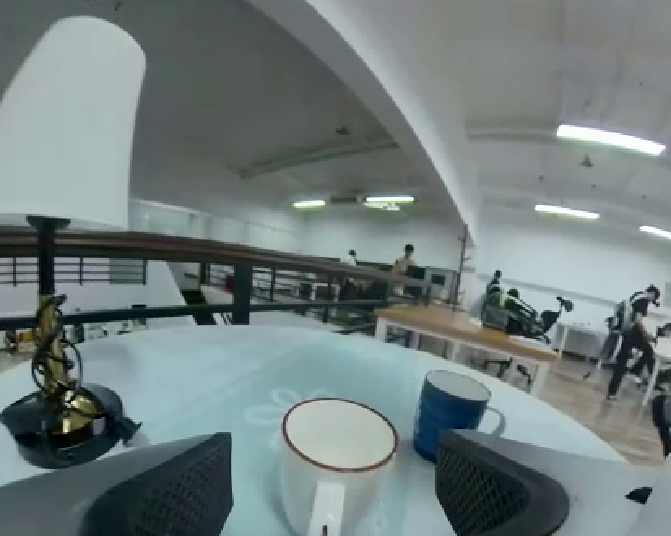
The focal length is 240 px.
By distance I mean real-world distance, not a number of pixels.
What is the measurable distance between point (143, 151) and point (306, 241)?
4447 mm

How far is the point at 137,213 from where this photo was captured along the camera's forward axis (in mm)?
4390

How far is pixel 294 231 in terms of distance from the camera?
663.5 centimetres

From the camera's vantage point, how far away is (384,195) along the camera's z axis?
5602mm

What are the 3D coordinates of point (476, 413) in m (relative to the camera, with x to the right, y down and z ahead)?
(0.145, 0.141, 0.200)

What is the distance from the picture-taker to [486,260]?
18.245 ft

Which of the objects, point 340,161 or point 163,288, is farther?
point 340,161

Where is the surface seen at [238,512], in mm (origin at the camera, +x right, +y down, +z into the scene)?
(-76, 182, 123)

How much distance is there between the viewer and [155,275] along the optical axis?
4.333m

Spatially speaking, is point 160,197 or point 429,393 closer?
point 429,393

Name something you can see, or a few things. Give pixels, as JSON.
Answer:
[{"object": "white-shaded lamp", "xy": [57, 121]}]

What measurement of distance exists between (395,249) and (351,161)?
2417 millimetres

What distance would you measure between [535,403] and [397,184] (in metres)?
5.855

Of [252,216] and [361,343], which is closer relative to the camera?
[361,343]

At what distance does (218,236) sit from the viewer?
18.681 ft

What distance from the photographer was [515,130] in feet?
9.913

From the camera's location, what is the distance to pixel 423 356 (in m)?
0.621

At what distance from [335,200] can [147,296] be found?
4814 millimetres
